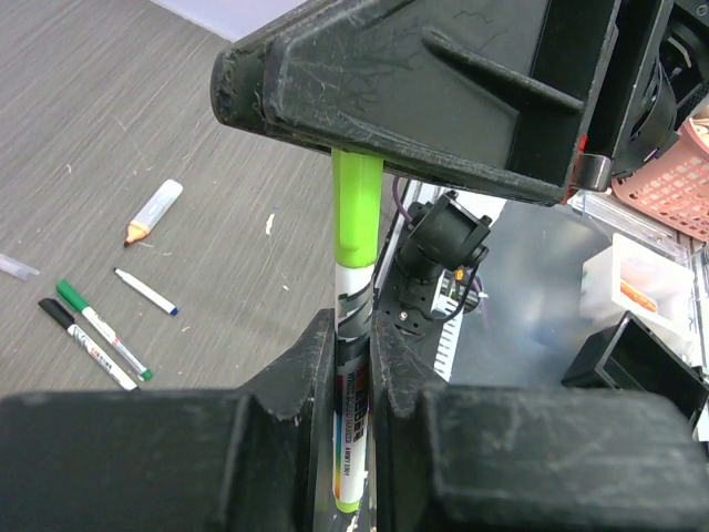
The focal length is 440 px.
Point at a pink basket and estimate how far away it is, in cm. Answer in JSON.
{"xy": [668, 188], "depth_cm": 73.8}
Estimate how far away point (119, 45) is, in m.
0.624
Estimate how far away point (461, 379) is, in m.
0.556
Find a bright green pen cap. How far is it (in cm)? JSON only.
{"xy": [64, 288], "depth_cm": 45.2}
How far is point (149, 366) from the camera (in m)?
0.453
